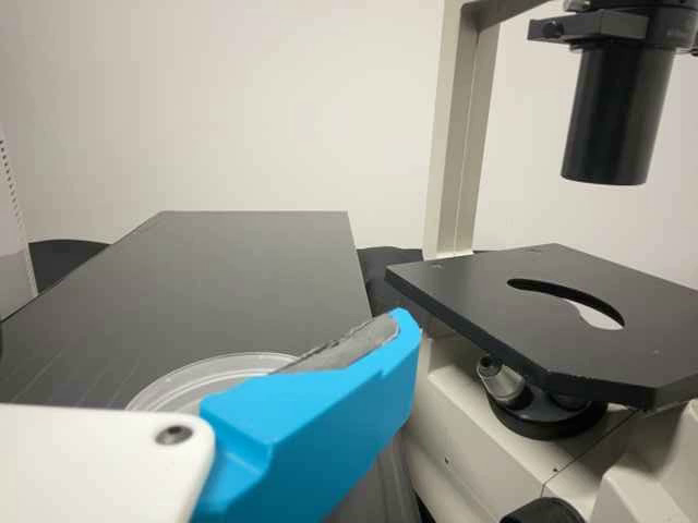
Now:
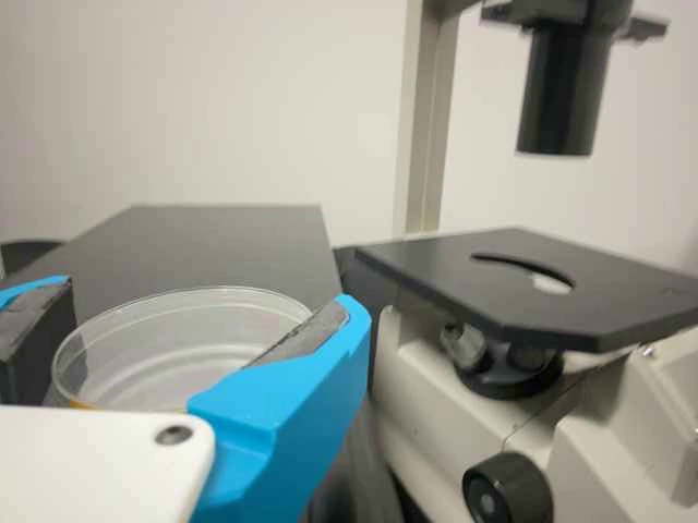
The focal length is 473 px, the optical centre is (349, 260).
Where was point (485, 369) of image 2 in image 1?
[523, 406]
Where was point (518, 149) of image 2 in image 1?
[564, 174]
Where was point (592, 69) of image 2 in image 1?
[650, 89]
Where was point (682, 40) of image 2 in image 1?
out of view
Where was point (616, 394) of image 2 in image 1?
[670, 447]
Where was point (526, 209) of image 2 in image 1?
[561, 215]
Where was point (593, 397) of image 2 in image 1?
[643, 446]
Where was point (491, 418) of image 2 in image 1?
[528, 459]
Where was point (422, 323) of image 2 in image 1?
[455, 350]
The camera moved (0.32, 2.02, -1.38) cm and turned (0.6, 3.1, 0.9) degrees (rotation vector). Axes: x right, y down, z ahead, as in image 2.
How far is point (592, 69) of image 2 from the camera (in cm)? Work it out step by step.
In image 1: (650, 89)
Lens distortion: small
With the camera's turn undone = (650, 89) rotated by (-0.6, -3.1, -0.9) degrees = (612, 96)
Parallax in y = 96 - 69 = 27 px
Pixels from centre = 96 - 260 = -164 px
Depth = (focal length · move down - pixels from centre · move ahead) / parallax = (473 · 2.02 - (-164) · (-1.38)) / 27 = (955.46 - 226.32) / 27 = 729.14 / 27 = 27.0 cm
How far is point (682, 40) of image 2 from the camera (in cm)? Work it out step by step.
In image 1: out of view, so can't triangulate
Depth ≈ 95.1 cm
